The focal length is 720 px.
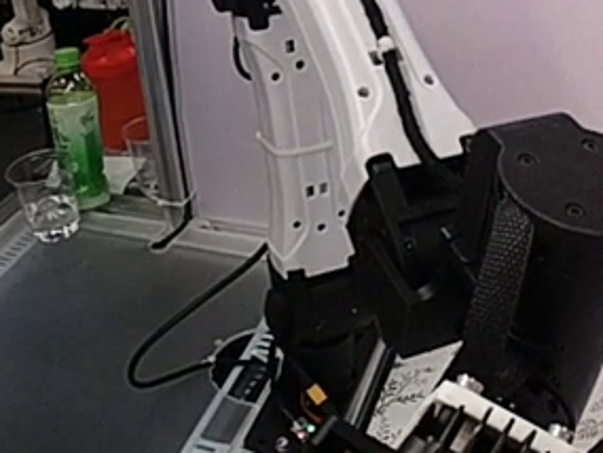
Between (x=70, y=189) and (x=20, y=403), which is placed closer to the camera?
(x=20, y=403)

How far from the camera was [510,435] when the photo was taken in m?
0.142

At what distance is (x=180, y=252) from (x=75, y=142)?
20.5 cm

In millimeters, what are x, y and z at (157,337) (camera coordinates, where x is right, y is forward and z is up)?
(-144, 708, -111)

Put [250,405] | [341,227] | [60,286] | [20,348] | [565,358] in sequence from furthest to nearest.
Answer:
[60,286] → [20,348] → [250,405] → [341,227] → [565,358]

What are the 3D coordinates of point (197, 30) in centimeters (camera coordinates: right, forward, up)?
(-10.9, 74.2, 20.8)

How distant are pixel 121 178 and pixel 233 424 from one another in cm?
46.6

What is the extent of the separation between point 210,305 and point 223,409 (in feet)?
0.481

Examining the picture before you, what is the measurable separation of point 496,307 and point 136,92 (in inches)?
30.94

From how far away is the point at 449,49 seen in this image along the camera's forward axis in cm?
66.8

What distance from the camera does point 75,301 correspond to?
2.501 ft

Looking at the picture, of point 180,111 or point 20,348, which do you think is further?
point 180,111

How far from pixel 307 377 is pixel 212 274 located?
239mm

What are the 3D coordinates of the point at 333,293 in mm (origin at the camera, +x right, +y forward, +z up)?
(24, 536, -50)

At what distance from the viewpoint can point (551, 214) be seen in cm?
20.3

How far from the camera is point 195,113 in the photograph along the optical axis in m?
0.800

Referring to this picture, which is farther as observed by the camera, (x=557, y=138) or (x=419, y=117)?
(x=419, y=117)

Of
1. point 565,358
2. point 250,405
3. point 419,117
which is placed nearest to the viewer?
point 565,358

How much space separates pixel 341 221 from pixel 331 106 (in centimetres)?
18.0

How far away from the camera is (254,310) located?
2.415ft

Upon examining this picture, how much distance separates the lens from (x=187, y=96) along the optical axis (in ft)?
2.596

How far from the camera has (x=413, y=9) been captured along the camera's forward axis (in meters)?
0.660

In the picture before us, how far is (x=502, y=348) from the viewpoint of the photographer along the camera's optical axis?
0.231 meters
